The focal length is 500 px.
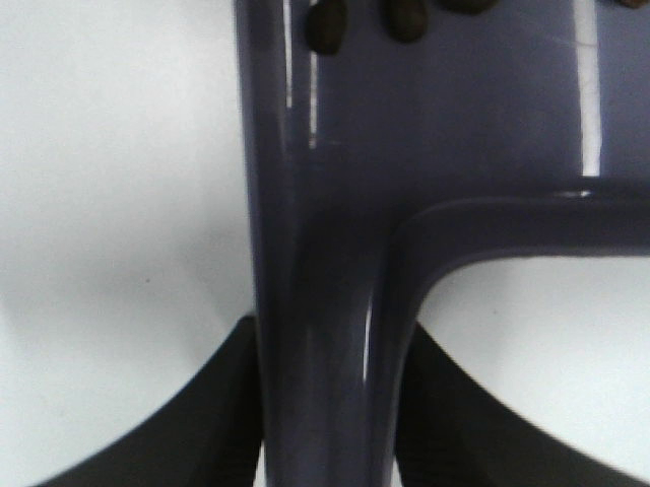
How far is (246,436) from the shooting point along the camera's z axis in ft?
0.30

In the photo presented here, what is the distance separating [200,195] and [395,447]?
7.0 cm

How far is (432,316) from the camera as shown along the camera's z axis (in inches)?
5.10

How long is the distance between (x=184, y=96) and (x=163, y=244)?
0.04m

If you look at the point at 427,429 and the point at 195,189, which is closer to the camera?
the point at 427,429

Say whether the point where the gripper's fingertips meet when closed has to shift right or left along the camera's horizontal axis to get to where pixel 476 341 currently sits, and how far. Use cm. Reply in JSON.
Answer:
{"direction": "right", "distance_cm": 4.1}

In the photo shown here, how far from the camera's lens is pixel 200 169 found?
110mm

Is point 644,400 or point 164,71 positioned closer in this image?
point 164,71

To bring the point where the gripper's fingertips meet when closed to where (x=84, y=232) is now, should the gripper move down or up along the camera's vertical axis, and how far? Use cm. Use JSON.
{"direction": "up", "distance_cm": 2.9}

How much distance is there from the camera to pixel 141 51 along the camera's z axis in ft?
0.32

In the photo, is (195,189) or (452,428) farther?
(195,189)

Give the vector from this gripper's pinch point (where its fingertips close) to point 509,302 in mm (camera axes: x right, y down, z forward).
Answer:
(48, -11, 8)

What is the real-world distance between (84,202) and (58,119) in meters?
0.02

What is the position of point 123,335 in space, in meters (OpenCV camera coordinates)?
(-0.051, 0.029, 0.129)

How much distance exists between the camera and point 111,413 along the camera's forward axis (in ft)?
0.46

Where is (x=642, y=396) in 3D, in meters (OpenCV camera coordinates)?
(0.090, 0.049, 0.143)

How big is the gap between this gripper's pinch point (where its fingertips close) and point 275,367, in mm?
15

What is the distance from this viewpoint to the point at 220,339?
0.428ft

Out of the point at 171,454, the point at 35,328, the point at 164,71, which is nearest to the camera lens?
the point at 171,454

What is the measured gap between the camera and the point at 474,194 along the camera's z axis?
0.12 metres

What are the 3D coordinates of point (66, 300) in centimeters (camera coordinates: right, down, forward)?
(-6.3, 1.9, 12.4)

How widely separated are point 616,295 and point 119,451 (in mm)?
120

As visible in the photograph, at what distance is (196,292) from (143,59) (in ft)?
0.18

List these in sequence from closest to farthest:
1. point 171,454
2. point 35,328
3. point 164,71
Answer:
point 171,454 → point 164,71 → point 35,328

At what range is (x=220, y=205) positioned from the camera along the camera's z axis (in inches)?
4.53

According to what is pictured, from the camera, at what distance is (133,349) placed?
13.1cm

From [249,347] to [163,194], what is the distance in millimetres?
40
